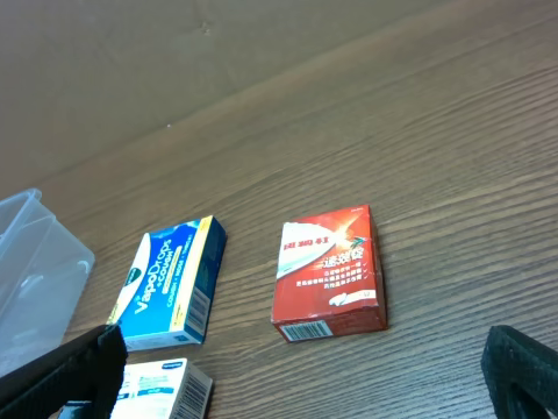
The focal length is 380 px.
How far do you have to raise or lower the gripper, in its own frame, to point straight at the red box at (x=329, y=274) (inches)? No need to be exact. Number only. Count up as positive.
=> -3
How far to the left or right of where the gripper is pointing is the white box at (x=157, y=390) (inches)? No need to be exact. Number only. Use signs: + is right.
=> -3
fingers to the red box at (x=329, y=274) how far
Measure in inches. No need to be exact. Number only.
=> 6
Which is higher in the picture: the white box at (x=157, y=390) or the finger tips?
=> the finger tips
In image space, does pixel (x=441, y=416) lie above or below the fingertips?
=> below
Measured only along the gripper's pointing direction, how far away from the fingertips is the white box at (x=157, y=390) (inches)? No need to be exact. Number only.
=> 4
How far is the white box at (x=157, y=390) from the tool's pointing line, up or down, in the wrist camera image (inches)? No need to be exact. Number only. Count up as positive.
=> -5
